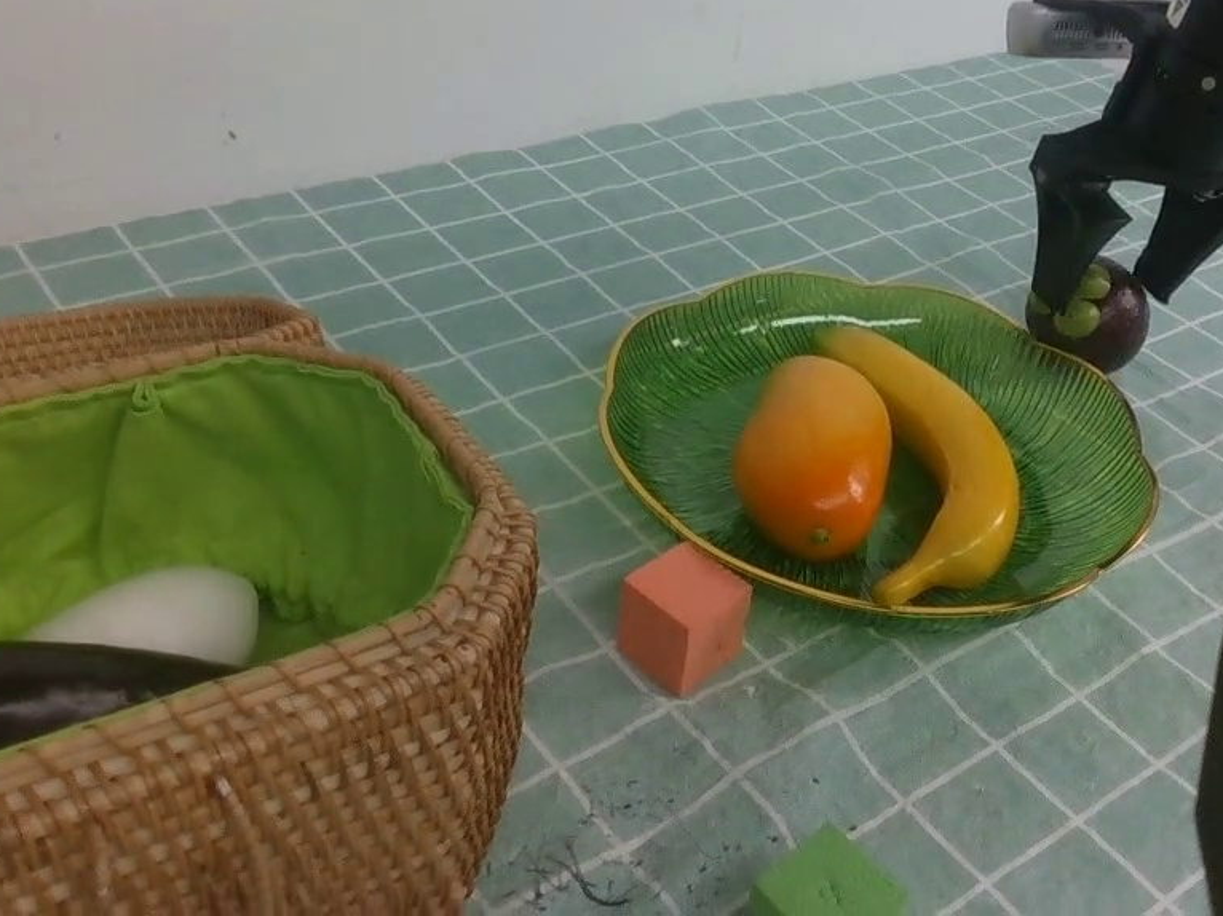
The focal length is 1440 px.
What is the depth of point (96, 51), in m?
0.719
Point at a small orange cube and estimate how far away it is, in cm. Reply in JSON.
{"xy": [684, 610], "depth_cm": 54.1}
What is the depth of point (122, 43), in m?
0.725
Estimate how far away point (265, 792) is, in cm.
36.6
